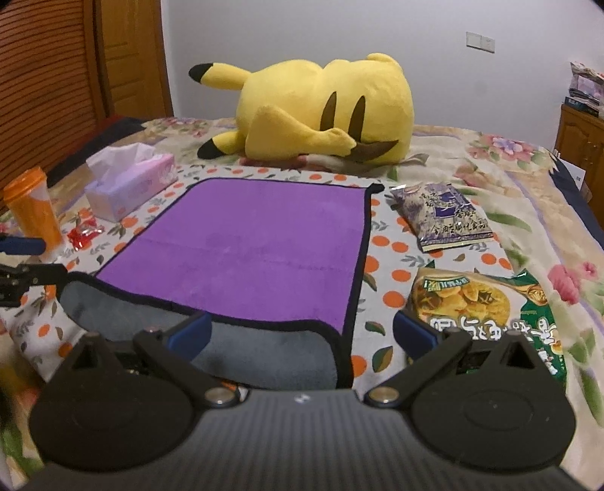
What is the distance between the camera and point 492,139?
67.9cm

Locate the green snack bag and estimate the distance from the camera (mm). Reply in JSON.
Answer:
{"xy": [487, 306], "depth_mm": 185}

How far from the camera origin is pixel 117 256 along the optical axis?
0.304m

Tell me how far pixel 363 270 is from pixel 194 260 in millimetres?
183

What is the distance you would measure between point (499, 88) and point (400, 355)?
5.461 feet

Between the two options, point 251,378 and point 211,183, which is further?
point 211,183

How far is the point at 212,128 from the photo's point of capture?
0.842 meters

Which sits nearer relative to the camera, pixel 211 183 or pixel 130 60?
pixel 211 183

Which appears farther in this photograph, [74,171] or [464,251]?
[74,171]

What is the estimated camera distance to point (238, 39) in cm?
132.8

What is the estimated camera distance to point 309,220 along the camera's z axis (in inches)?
13.89

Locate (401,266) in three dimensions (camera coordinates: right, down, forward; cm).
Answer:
(10.3, 1.9, 28.4)

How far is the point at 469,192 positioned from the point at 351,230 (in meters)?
0.289

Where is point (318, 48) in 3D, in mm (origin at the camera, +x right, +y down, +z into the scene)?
(85, -1122, 1278)

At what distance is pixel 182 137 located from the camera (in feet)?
2.566

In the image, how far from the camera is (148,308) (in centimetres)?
22.3

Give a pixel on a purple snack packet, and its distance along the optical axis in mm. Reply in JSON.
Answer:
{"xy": [442, 215], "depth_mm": 316}

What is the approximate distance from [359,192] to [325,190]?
0.052 m

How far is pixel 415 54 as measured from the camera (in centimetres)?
115.0
